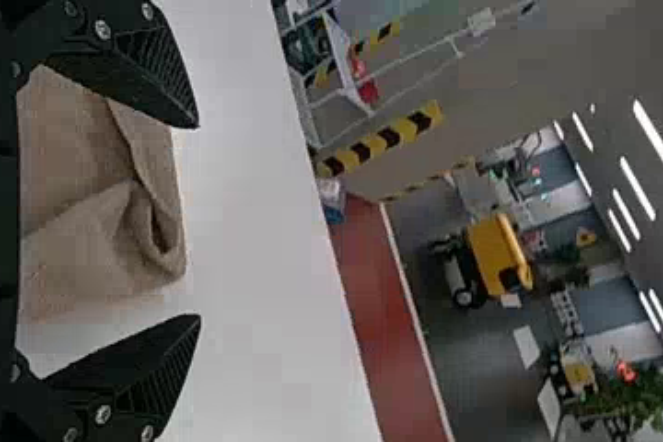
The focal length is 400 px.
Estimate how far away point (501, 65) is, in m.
1.95
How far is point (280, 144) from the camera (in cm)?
54.6
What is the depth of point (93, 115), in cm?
30.5
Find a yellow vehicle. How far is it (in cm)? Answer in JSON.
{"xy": [481, 255], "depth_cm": 382.1}
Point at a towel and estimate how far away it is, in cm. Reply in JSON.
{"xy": [85, 127], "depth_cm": 29.7}
